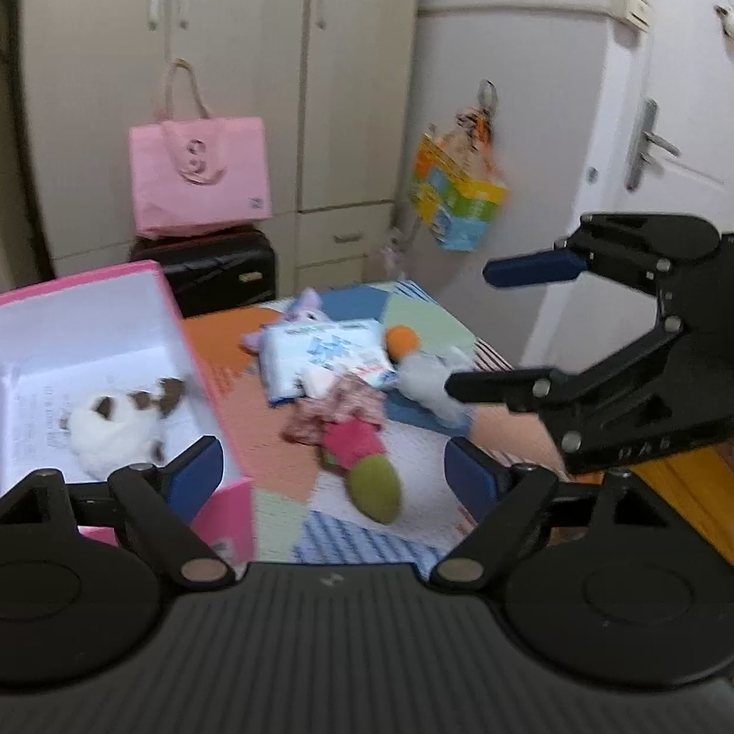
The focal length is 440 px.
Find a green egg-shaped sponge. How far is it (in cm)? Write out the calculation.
Position in the image: (374, 488)
Edge pixels: (354, 505), (398, 476)
Apparent size = √((398 − 354)² + (505 − 476)²) = 53 px
Real size ≈ 4.1 cm
Distance = focal length × real size / apparent size = 440 × 4.1 / 53 = 34.0 cm
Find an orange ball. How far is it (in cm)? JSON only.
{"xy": [400, 337], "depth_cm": 46.8}
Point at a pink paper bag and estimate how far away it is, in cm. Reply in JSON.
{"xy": [199, 173], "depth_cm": 90.9}
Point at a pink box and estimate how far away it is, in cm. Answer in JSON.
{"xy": [38, 348], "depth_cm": 39.4}
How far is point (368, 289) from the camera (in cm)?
61.6
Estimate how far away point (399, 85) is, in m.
1.114
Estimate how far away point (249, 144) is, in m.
0.936
